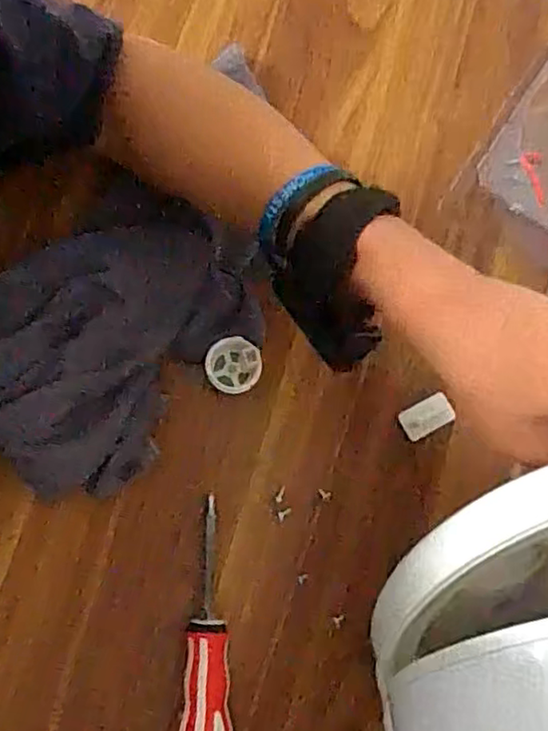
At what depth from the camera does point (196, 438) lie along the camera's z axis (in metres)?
0.402

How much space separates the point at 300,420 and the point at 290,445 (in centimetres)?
1.7

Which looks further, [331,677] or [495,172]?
[495,172]

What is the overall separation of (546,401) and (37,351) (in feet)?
0.904

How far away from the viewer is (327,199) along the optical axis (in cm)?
33.0

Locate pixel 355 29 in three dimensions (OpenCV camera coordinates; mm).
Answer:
(60, -250, 480)

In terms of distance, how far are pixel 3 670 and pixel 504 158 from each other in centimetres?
47.5

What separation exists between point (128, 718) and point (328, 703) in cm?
12.4

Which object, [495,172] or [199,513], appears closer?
[199,513]

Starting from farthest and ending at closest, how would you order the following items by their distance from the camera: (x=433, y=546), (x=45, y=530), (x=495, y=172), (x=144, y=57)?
(x=495, y=172), (x=45, y=530), (x=144, y=57), (x=433, y=546)

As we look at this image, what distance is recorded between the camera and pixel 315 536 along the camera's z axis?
1.337 ft

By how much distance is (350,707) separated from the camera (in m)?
0.405

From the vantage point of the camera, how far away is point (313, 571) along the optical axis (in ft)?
1.328

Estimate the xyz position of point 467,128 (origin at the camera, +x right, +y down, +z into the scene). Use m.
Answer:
(0.144, -0.177, 0.486)

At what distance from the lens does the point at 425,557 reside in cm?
29.4

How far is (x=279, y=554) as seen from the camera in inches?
15.84

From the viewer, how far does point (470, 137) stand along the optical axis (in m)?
0.487

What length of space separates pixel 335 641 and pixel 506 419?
19.2 centimetres

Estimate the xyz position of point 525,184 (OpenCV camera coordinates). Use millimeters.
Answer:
(183, -132, 479)

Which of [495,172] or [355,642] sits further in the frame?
[495,172]

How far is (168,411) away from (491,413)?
19.0 cm

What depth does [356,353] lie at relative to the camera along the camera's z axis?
371 millimetres

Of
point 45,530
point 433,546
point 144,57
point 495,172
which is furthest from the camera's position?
point 495,172
